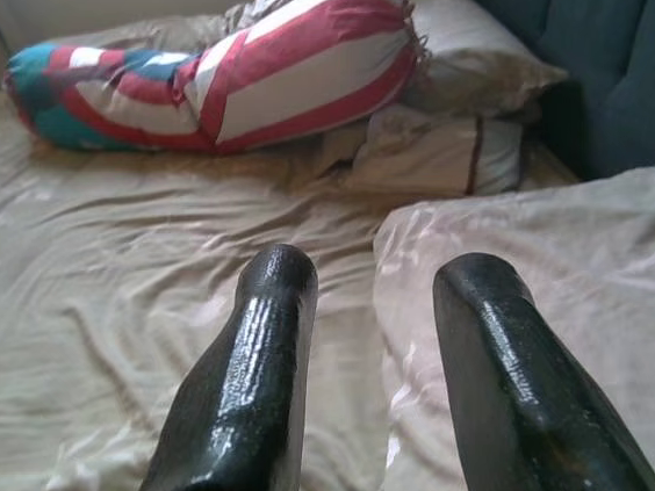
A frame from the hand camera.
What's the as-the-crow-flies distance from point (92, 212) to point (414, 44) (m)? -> 0.618 m
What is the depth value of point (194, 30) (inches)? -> 44.6 in
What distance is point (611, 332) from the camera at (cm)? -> 39.1 cm
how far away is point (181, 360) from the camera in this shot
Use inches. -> 22.0 in
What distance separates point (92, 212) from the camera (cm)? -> 83.2 cm
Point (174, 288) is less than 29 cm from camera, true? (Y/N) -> N
